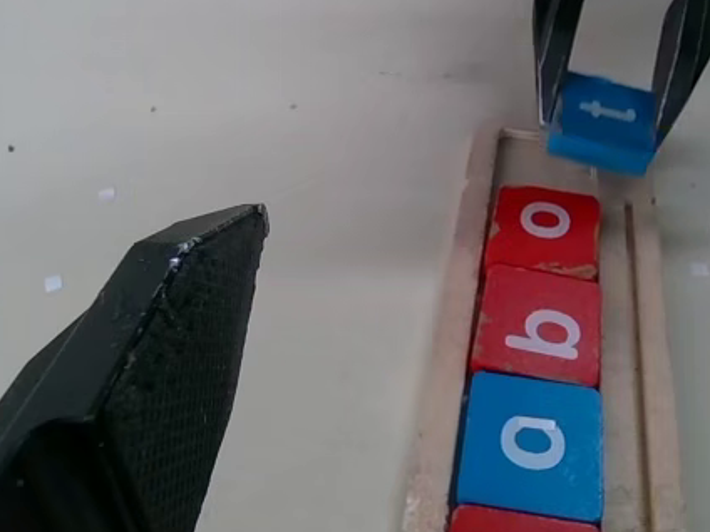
Is the red block at 538,322 more than 6 cm wide? Return JSON.
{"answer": false}
To place the red block at 538,322 at the horizontal centre of the image, should we move it left or right? Return JSON.
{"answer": "left"}
